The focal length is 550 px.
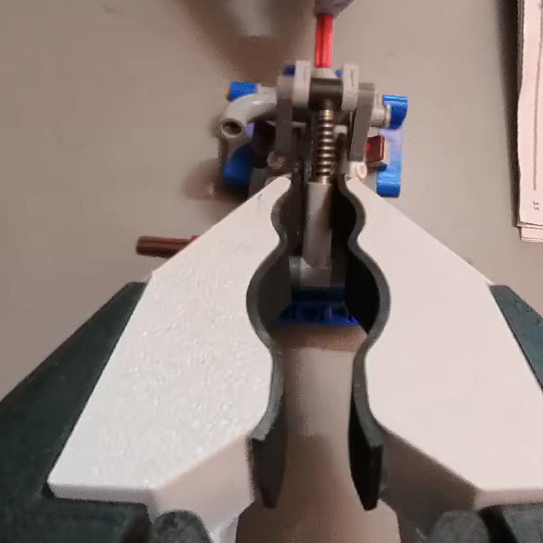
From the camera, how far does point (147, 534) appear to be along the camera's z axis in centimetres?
6.5

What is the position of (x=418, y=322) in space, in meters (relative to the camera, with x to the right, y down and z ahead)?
(0.024, 0.008, 0.086)

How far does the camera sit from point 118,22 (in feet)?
0.61

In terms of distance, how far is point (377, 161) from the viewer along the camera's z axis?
0.545 ft

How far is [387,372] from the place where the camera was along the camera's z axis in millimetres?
78

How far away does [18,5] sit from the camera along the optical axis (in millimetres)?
181

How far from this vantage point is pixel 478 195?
19.4 cm

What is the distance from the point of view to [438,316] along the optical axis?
3.40 inches

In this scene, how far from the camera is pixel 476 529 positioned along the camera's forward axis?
0.06m

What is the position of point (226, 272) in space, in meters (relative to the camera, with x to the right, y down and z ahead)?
(-0.007, 0.000, 0.098)

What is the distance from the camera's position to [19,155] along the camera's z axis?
0.17 m
